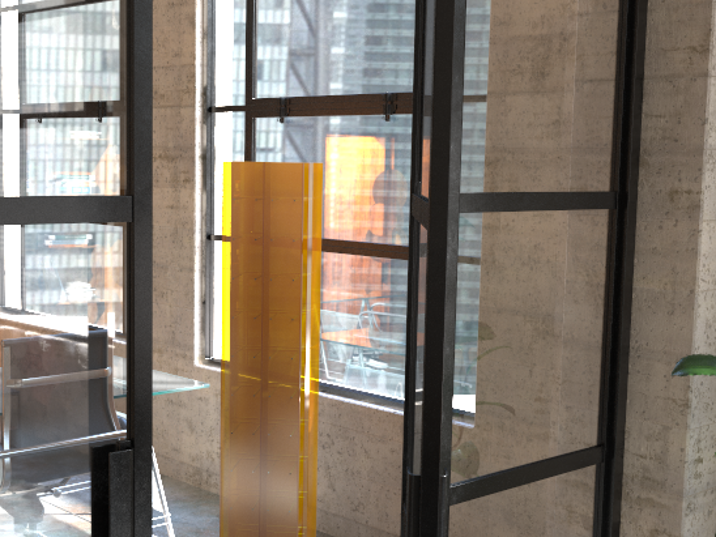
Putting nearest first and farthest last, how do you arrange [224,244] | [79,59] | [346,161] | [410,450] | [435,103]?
[435,103] < [79,59] < [410,450] < [224,244] < [346,161]

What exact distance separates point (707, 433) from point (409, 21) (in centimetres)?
213

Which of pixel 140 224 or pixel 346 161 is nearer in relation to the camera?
pixel 140 224

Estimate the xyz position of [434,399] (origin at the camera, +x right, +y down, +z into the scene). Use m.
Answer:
(0.14, 0.23, 2.05)

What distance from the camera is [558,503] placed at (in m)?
3.35

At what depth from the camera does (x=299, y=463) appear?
4220 millimetres

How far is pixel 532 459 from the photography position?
3239 mm

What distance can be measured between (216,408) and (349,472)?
3.11 feet

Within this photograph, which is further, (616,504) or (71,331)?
(616,504)

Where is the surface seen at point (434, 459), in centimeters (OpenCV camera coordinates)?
(14, 34, 206)

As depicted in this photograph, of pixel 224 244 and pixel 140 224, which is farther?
pixel 224 244

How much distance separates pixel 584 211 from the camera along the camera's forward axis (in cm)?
331

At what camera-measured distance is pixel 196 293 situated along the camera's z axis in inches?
226

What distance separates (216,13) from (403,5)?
124 cm

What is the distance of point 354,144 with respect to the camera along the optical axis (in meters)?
4.98

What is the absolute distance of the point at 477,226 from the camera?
2.99 m

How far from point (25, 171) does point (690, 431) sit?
2.12 meters

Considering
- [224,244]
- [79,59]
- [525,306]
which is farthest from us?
[224,244]

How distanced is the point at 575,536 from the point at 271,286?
52.7 inches

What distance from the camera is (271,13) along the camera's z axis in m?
5.33

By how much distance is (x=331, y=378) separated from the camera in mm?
5159

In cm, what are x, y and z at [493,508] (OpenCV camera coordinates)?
(37, 65, 313)

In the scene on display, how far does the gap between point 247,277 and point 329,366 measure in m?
1.23
